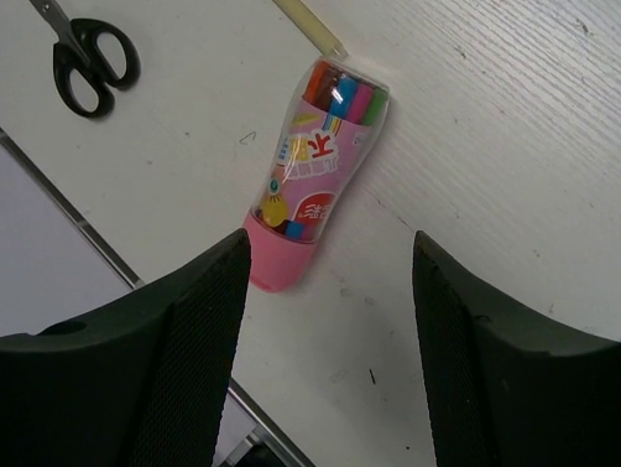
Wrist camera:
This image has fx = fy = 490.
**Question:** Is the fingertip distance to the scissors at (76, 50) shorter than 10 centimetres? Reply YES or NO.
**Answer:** NO

